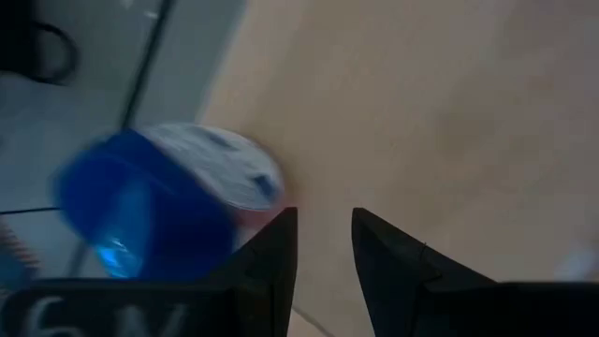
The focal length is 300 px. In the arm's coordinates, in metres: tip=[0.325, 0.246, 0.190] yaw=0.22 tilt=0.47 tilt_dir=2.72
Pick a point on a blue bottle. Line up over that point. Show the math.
Blue bottle: at (215, 233)
Where the gripper would land: (358, 201)
Error right in the picture ≈ -0.039 m
Error up in the picture ≈ -0.004 m
Picture right, in the arm's axes = (cos(yaw), sin(yaw)) = (cos(0.22), sin(0.22)) = (0.976, 0.218)
Picture up, in the arm's axes = (-sin(yaw), cos(yaw)) = (-0.218, 0.976)
Move = error right · picture right + error up · picture up = -0.039 · (0.976, 0.218) + (-0.004) · (-0.218, 0.976) = (-0.037, -0.012) m
Goal = tip + move = (0.325, 0.246) + (-0.037, -0.012) = (0.288, 0.234) m
Distance to move = √((-0.037)² + (-0.012)²) = 0.039 m
Lined up before moving (within 0.02 m)? 0.039 ≥ 0.02, so no
